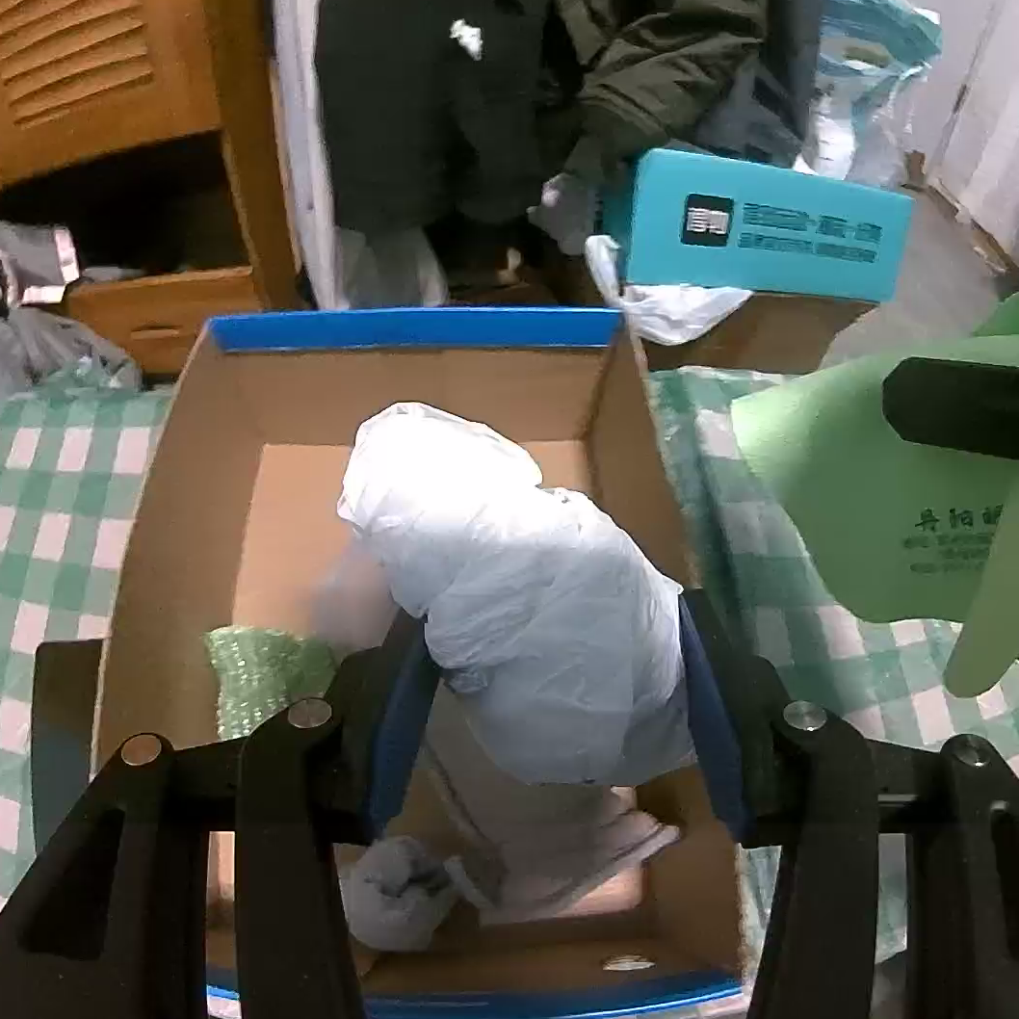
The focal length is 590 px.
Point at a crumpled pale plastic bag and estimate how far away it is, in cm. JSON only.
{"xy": [529, 570], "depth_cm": 9.3}
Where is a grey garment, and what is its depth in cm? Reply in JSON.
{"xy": [538, 840], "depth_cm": 18.6}
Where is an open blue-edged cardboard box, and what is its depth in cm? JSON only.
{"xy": [413, 331], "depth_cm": 29.3}
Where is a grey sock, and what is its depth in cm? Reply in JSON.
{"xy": [404, 898], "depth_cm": 17.6}
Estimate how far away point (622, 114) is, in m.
0.468
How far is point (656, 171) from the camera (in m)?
0.498
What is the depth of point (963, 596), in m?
0.133
